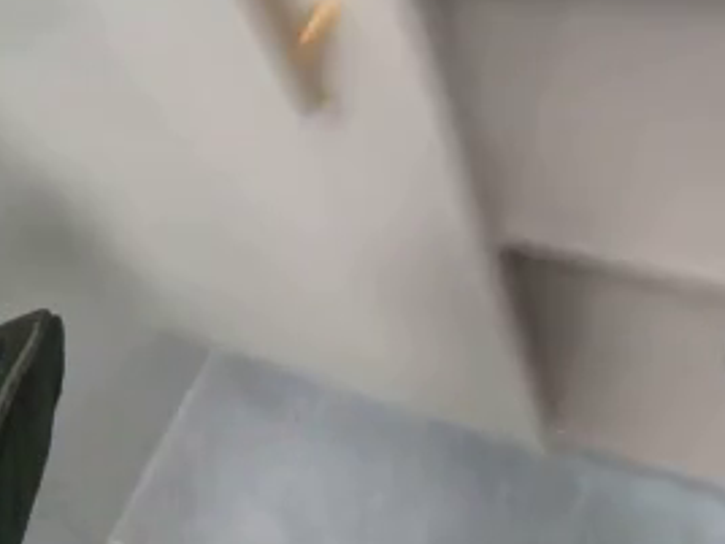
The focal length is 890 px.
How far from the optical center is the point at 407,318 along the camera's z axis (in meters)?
0.617

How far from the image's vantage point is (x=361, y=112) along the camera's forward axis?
422 millimetres

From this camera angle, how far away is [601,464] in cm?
82.9

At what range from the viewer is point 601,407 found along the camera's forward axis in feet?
2.385

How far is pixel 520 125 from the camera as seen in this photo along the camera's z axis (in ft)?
1.799

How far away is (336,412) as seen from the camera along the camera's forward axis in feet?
3.062

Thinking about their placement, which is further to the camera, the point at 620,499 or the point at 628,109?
the point at 620,499

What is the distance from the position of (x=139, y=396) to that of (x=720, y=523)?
1.906ft

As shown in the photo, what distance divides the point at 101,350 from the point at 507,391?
1.365ft

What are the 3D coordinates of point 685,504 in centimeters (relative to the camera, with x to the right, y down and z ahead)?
(29.1, 21.0, 78.8)

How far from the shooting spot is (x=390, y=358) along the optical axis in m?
0.703

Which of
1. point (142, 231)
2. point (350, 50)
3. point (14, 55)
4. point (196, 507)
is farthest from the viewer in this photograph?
point (196, 507)

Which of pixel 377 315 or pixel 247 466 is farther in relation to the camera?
pixel 247 466

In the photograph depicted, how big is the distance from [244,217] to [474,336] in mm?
172

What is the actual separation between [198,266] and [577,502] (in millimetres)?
412

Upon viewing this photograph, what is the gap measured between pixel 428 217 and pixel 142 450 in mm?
584

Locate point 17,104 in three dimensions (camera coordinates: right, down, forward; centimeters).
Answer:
(-22.4, -10.8, 57.9)

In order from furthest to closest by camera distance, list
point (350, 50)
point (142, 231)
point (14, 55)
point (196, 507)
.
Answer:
point (196, 507), point (142, 231), point (14, 55), point (350, 50)

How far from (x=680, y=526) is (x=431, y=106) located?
550mm

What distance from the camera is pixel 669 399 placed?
714 millimetres

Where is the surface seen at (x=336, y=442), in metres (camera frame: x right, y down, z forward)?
(-0.028, 0.179, 0.916)

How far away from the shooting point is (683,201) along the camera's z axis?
19.39 inches
